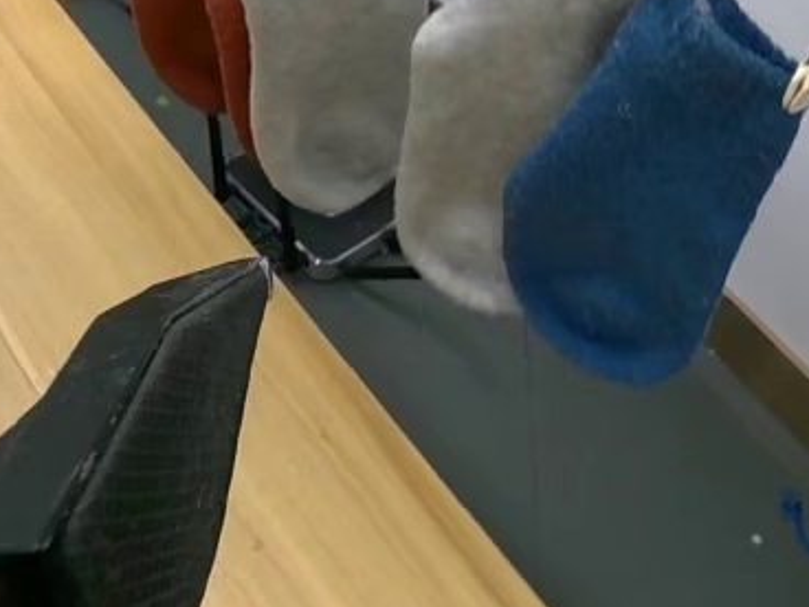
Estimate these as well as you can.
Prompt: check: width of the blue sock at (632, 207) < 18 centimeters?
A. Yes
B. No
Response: A

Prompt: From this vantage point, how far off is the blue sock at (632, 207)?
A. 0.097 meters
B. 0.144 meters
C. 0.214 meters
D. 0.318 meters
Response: D

